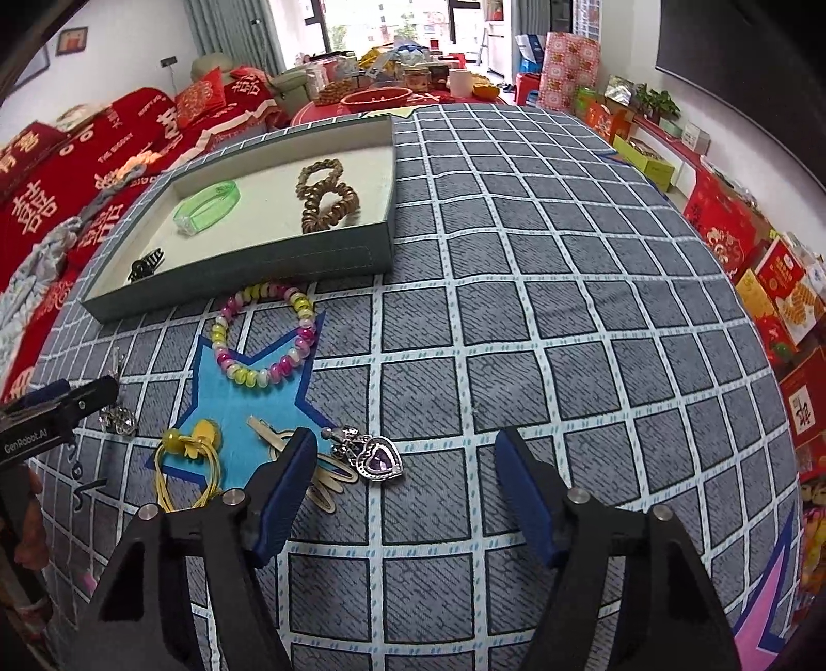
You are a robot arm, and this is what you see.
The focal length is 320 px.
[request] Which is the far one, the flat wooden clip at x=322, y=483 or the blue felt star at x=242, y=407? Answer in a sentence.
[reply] Checking the flat wooden clip at x=322, y=483 against the blue felt star at x=242, y=407, the farther from the camera turns out to be the blue felt star.
